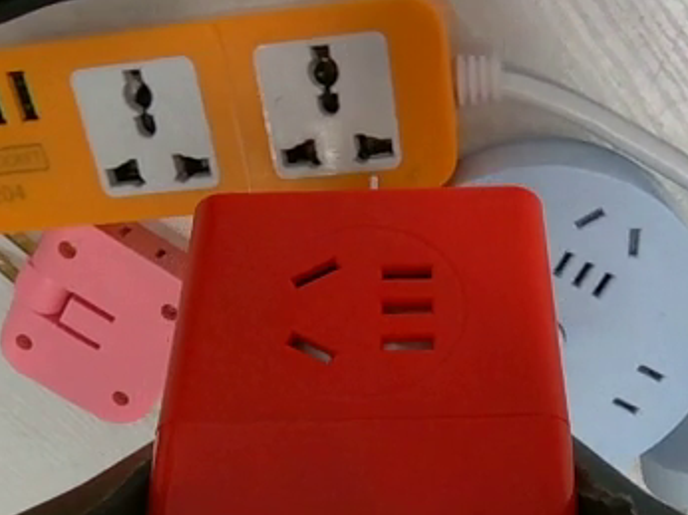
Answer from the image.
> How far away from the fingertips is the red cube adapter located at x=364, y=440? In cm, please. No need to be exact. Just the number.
4
